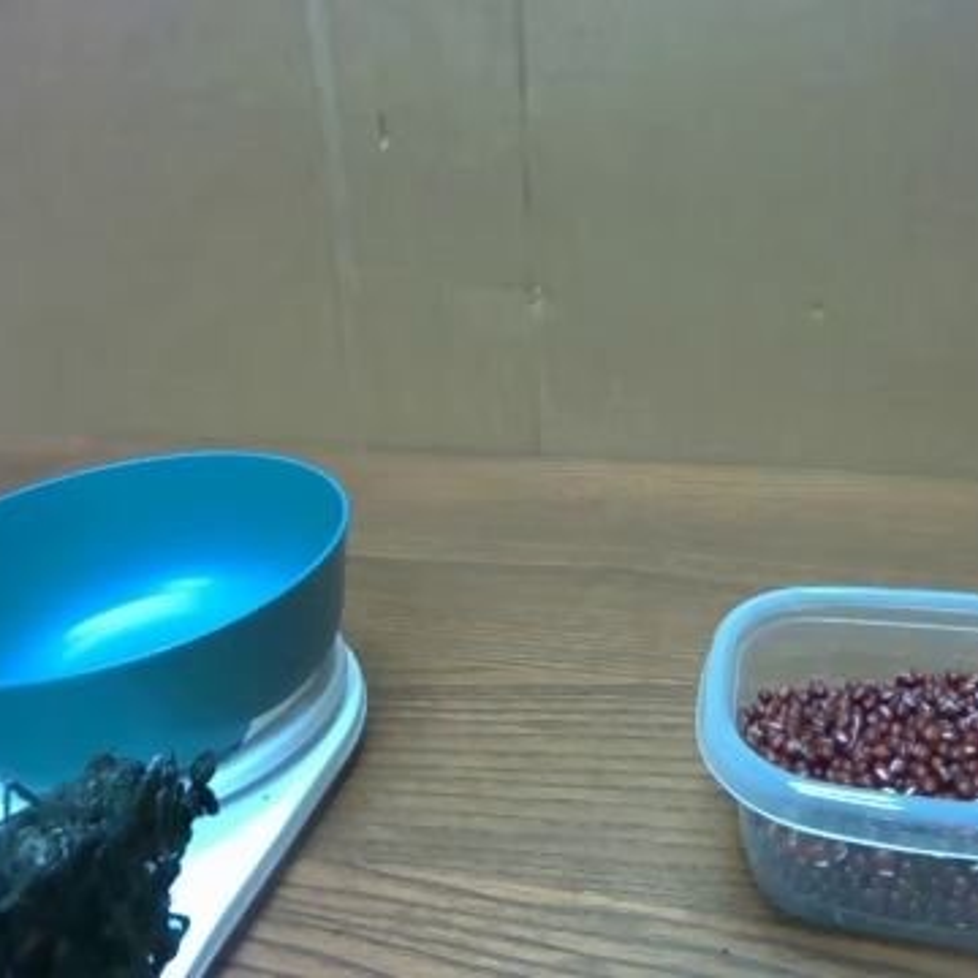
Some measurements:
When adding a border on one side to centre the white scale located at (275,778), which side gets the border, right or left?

left

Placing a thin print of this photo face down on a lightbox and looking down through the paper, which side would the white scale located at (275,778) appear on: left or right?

right

